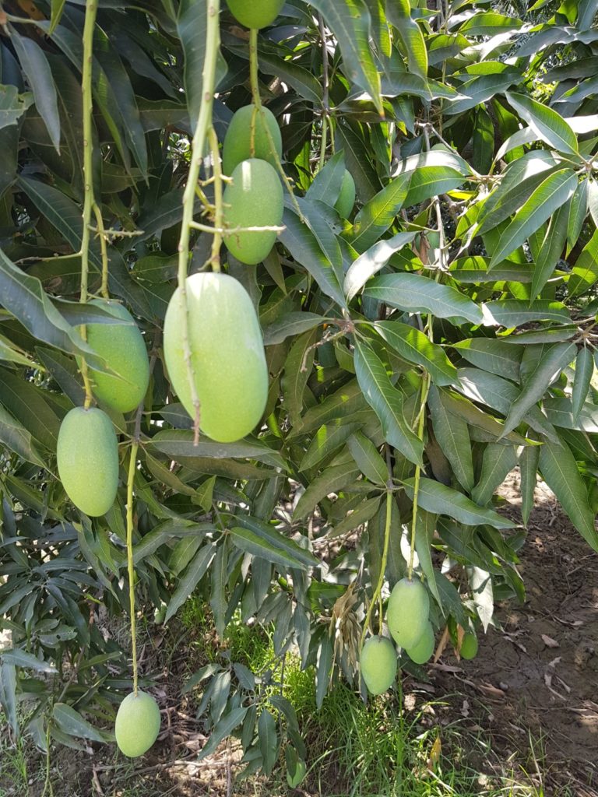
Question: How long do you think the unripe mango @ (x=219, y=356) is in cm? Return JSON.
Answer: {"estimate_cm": 11.5}

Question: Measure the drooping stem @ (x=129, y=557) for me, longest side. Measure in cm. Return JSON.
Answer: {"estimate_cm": 24.3}

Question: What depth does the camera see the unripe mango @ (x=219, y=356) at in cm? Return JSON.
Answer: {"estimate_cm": 63.1}

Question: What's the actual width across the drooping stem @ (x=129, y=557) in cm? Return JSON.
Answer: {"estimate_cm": 0.5}

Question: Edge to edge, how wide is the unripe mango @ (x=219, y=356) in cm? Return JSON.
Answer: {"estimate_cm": 6.6}

